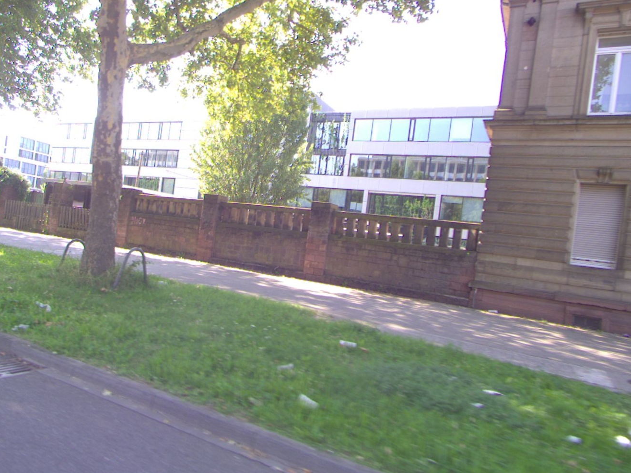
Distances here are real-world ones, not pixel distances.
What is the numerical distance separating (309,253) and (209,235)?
4330 millimetres

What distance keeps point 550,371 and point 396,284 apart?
305 inches

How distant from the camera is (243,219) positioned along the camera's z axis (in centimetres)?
1770

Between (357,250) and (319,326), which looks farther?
(357,250)

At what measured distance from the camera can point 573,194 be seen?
44.0 ft

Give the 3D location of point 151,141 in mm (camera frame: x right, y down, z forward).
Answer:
(-23334, -12980, 65055)

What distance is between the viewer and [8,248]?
13.7 m

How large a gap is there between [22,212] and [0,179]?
262 cm

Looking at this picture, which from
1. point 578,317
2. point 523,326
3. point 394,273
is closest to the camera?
point 523,326

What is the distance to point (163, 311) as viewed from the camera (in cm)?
709

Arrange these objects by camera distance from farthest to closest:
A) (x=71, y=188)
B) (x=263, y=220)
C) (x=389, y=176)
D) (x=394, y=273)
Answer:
(x=389, y=176) > (x=71, y=188) > (x=263, y=220) > (x=394, y=273)

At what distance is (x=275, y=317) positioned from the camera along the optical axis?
322 inches

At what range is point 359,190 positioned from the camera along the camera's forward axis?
52329 mm

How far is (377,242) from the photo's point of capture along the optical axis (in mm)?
15469

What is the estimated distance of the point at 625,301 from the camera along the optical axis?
1279cm

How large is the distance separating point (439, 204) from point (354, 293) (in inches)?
1436

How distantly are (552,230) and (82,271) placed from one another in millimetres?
11849

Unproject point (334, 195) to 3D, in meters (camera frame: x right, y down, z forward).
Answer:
(2.02, -4.40, 53.57)

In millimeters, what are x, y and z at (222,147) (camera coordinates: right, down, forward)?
(-7230, -6634, 36016)

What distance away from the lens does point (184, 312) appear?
727 centimetres

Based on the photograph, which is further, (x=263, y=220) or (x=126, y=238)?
(x=126, y=238)

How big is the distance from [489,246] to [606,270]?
2.78m

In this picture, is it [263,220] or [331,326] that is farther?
[263,220]
